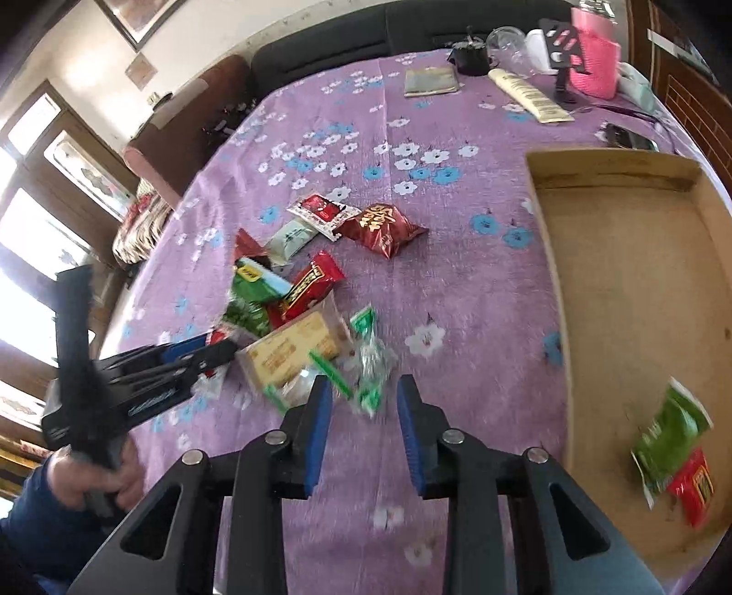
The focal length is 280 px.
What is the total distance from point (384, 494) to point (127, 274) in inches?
127.63

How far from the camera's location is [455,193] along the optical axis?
220mm

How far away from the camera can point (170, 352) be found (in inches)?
7.85

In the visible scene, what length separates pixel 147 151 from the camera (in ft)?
2.774

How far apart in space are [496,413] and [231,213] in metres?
0.366

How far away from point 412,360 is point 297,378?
0.077 m

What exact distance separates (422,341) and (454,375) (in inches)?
1.22

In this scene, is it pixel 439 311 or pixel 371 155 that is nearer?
pixel 439 311

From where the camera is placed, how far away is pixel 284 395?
0.580 feet

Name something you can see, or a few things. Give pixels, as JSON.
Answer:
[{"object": "red packet", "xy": [693, 485]}, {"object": "green bag", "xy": [668, 435]}, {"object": "cardboard box", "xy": [618, 275]}]

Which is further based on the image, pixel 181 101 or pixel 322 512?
pixel 181 101

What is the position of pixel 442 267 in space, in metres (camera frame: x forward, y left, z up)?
(0.198, -0.056, 0.031)

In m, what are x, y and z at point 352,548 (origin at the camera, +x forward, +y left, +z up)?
(0.134, 0.008, -0.154)

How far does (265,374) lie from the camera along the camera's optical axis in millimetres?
194

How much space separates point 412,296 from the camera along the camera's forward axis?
0.643 feet

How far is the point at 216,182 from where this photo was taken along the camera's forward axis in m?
0.388

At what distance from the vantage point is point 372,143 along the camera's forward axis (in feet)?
0.945

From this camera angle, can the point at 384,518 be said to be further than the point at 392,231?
No
